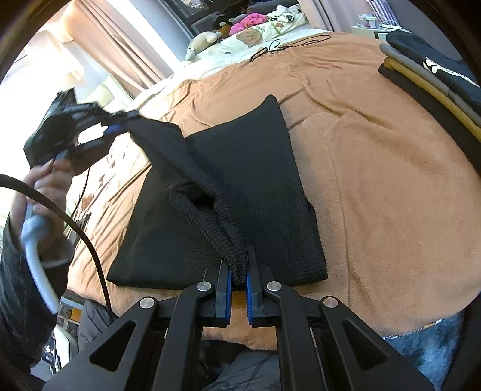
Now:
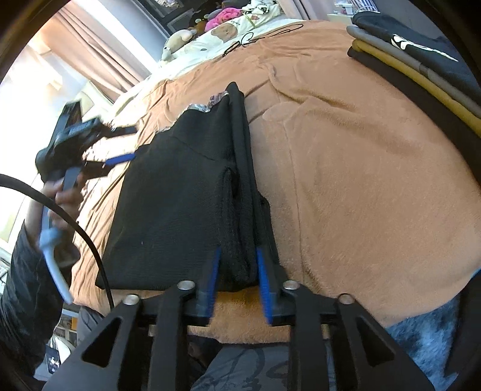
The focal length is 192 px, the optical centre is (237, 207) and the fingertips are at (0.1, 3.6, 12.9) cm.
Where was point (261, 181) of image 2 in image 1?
[306, 187]
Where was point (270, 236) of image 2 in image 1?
[317, 242]
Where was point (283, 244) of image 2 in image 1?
[330, 250]
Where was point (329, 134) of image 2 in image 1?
[368, 148]
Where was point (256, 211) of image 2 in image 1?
[302, 215]
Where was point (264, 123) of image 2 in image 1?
[304, 131]
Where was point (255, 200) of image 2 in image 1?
[301, 205]
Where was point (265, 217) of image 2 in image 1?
[311, 222]
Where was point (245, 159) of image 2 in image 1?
[288, 164]
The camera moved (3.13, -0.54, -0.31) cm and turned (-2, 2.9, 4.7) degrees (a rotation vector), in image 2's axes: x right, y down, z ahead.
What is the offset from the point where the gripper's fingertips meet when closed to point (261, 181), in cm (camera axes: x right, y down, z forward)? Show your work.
In image 1: (306, 187)
Lens distortion: too large to triangulate
Estimated depth ≈ 17.8 cm
Right of the camera = (x - centre x) · depth / focal length = (261 - 237) · 17.8 / 192 = 2.2 cm
Down from the camera = (y - centre y) · depth / focal length = (181 - 207) · 17.8 / 192 = -2.4 cm
Offset = (right, down, depth) - fingertips = (2.2, -2.4, 17.8) - (0.1, 3.6, 12.9) = (2.1, -6.0, 4.9) cm
If I closed now, would that point be between the fingertips? no
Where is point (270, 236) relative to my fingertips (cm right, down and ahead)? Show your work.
In image 1: (317, 242)
Lens distortion: too large to triangulate
Estimated depth ≈ 14.0 cm
Right of the camera = (x - centre x) · depth / focal length = (270 - 237) · 14.0 / 192 = 2.4 cm
Down from the camera = (y - centre y) · depth / focal length = (236 - 207) · 14.0 / 192 = 2.1 cm
Offset = (right, down, depth) - fingertips = (2.4, 2.1, 14.0) - (0.1, 3.6, 12.9) = (2.3, -1.5, 1.1) cm
If I closed now, would that point be between the fingertips? maybe
